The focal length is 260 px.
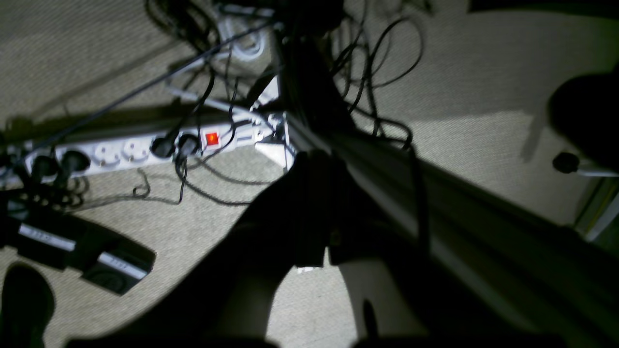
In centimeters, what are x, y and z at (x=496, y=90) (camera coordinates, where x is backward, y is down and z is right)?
(-72.3, -23.9, 50.4)

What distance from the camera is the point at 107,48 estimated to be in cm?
43.4

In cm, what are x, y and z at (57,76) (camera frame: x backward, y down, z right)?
(-43.0, -16.7, -43.0)

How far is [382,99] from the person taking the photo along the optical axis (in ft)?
2.11

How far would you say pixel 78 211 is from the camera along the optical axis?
0.51m

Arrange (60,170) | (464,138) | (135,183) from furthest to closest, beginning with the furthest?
(464,138) → (135,183) → (60,170)

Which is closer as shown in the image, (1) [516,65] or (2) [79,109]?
(2) [79,109]

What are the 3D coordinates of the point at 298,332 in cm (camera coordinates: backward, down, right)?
(-86.7, 51.6, -5.5)

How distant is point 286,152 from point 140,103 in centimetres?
27.9

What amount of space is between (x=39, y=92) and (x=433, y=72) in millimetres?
797

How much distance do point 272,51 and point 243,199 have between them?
324 millimetres

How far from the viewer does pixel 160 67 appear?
1.521 feet

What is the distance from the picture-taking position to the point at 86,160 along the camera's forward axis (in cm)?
39.6

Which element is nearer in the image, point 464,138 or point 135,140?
point 135,140

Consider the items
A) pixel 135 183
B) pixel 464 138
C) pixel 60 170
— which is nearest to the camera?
pixel 60 170

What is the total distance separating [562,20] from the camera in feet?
2.27

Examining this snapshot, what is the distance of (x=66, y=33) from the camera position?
414 mm

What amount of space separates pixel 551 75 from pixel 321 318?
1.02 m

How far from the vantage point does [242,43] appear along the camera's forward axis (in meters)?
0.47

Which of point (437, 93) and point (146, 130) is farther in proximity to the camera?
point (437, 93)

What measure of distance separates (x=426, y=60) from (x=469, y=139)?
28.4 centimetres

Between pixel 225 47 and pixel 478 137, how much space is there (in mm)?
718

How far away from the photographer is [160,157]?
0.43 m
